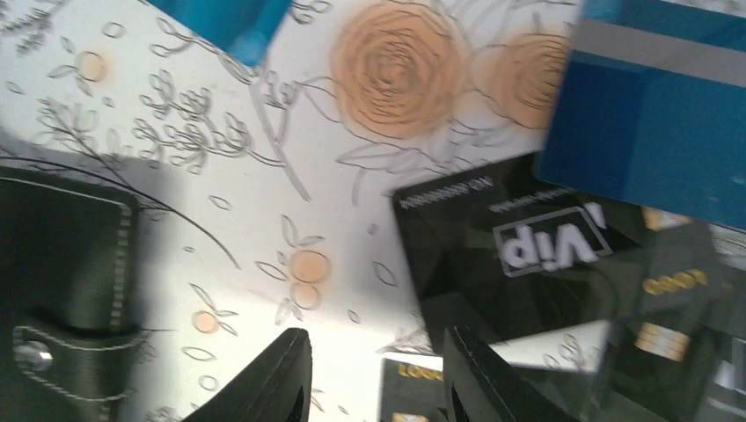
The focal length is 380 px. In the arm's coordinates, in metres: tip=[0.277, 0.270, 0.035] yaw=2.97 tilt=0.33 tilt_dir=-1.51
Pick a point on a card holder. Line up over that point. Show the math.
Card holder: pixel (70, 338)
Going straight down, the gripper lands at: (389, 310)
Error right in the picture ≈ -0.092 m
Error up in the picture ≈ -0.003 m
Picture right, in the arm's axes = (cos(yaw), sin(yaw)) = (cos(2.97), sin(2.97)) = (-0.985, 0.171)
Picture up, in the arm's axes = (-sin(yaw), cos(yaw)) = (-0.171, -0.985)
Move = error right × picture right + error up × picture up = -0.092 × (-0.985, 0.171) + (-0.003) × (-0.171, -0.985) = (0.091, -0.013) m
New position = tip + move = (0.277, 0.270) + (0.091, -0.013) = (0.368, 0.257) m
Distance to move = √(0.091² + (-0.013)²) = 0.092 m
Lined up before moving (within 0.02 m)? 0.092 ≥ 0.02, so no
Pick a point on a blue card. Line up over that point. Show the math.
Blue card: pixel (646, 140)
Going straight down, the gripper lands at: (389, 310)
Error right in the picture ≈ 0.072 m
Error up in the picture ≈ 0.052 m
Picture right, in the arm's axes = (cos(yaw), sin(yaw)) = (cos(2.97), sin(2.97)) = (-0.985, 0.171)
Picture up, in the arm's axes = (-sin(yaw), cos(yaw)) = (-0.171, -0.985)
Move = error right × picture right + error up × picture up = 0.072 × (-0.985, 0.171) + 0.052 × (-0.171, -0.985) = (-0.080, -0.039) m
New position = tip + move = (0.277, 0.270) + (-0.080, -0.039) = (0.197, 0.231) m
Distance to move = √((-0.080)² + (-0.039)²) = 0.089 m
Lined up before moving (within 0.02 m)? 0.089 ≥ 0.02, so no
